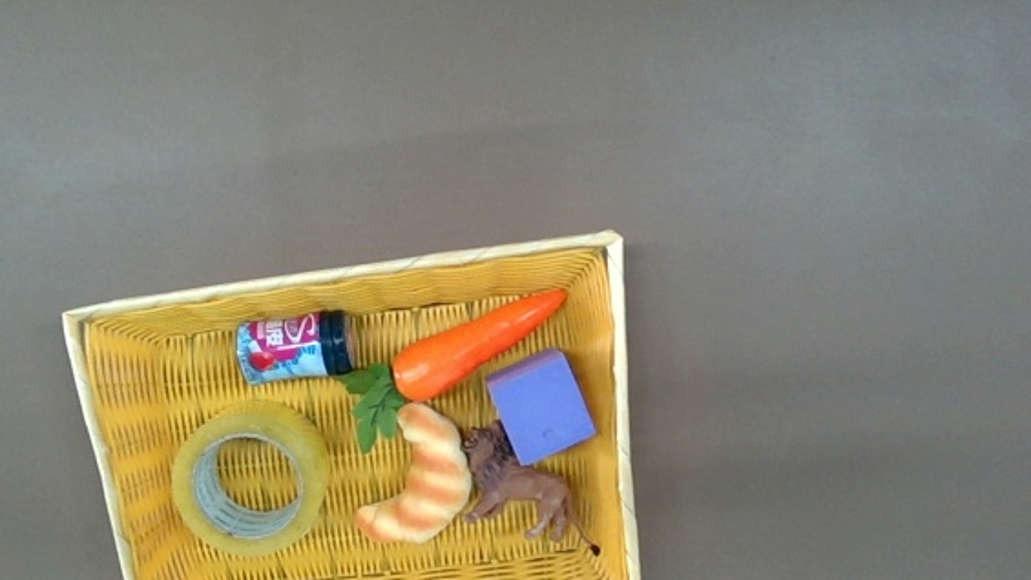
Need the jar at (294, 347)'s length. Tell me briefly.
8.0 centimeters.
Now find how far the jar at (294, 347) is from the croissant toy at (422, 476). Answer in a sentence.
I'd say 13.8 centimeters.
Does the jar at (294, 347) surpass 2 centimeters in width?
Yep.
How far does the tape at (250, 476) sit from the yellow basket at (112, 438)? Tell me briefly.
Approximately 11.0 centimeters.
